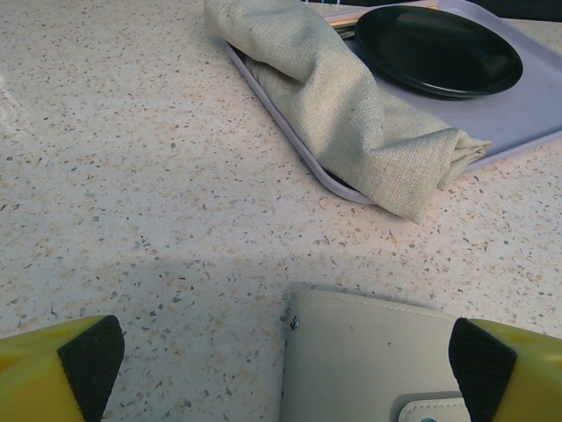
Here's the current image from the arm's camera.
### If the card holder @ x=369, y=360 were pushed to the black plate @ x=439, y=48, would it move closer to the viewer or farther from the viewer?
farther

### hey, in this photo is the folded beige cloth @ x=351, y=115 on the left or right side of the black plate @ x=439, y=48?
left

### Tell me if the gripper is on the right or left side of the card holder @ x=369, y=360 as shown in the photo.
left

